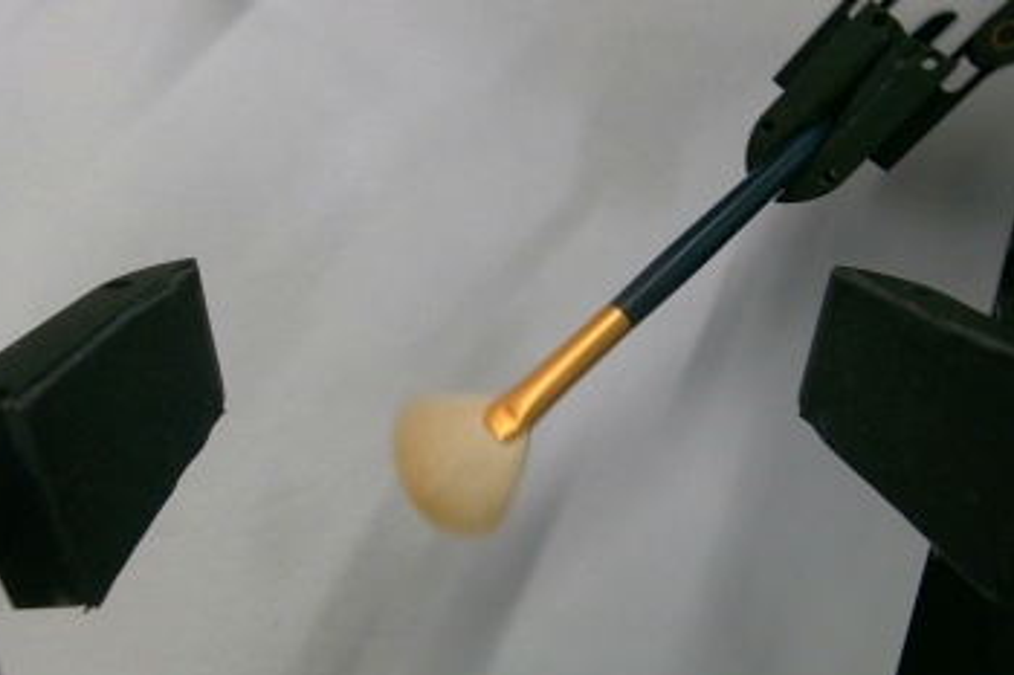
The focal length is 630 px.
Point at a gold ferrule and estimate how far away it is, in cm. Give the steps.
Location: (514, 412)
Endpoints: (491, 431), (626, 317)
Apparent size = √((626 − 491)² + (431 − 317)²) = 177 px
Physical size ≈ 3.7 cm
Distance from the camera = focal length × physical size / apparent size = 630 × 3.7 / 177 = 13.2 cm
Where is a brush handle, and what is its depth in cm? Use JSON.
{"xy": [682, 259], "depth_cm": 12.1}
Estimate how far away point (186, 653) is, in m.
0.16
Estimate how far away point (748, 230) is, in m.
0.21
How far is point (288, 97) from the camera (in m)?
0.22
